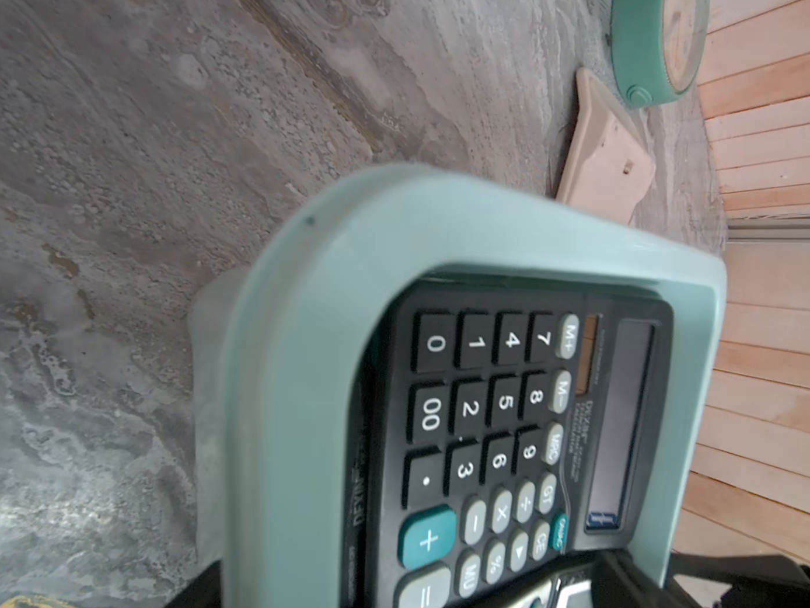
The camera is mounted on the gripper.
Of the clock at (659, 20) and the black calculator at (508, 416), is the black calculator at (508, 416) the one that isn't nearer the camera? no
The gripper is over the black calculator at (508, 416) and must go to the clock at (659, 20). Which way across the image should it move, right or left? right
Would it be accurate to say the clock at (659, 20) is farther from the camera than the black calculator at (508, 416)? yes
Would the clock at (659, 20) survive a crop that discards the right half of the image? no
